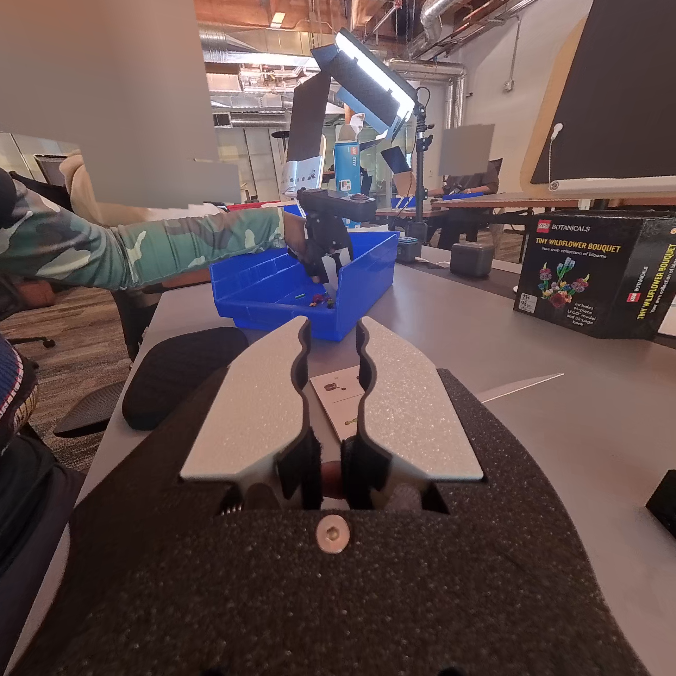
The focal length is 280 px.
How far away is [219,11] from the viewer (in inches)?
145.96

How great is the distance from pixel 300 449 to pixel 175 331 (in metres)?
0.470

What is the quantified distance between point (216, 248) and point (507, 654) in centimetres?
48.2

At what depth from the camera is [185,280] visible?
71.1cm

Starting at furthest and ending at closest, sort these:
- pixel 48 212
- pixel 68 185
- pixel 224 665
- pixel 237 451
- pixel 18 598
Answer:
pixel 68 185
pixel 48 212
pixel 18 598
pixel 237 451
pixel 224 665

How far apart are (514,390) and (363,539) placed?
27.5 centimetres

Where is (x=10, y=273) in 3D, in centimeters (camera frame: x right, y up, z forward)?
(-38.6, 7.6, 33.4)

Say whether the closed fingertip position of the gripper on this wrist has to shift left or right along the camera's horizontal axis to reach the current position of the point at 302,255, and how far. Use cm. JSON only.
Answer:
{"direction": "left", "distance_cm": 5.7}

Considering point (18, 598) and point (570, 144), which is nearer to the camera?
point (18, 598)

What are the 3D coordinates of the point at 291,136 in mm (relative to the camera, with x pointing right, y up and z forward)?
(-219, 946, 1333)

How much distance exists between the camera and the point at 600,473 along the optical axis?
190 mm

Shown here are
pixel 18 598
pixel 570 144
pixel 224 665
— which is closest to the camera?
pixel 224 665

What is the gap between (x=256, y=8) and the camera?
12.912 ft

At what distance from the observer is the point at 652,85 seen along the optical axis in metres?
0.332

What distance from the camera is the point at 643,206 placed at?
49.80 inches

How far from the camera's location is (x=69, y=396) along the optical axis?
1626mm

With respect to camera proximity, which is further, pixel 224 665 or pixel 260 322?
pixel 260 322

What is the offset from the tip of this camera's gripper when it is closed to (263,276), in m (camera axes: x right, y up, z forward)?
(-0.131, 0.101, 0.359)

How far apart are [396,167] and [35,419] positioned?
10.572ft

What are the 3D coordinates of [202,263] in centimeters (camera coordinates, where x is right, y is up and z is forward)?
(-21.1, 11.6, 44.0)

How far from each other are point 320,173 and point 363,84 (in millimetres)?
414

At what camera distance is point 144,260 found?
1.340 ft

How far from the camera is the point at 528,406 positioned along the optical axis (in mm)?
250

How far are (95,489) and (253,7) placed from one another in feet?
19.862

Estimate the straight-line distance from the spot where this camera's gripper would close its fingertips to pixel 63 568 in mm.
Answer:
215

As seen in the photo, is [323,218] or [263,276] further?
[263,276]

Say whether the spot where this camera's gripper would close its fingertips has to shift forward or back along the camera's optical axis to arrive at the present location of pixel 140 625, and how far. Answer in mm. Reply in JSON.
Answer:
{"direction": "back", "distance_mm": 105}
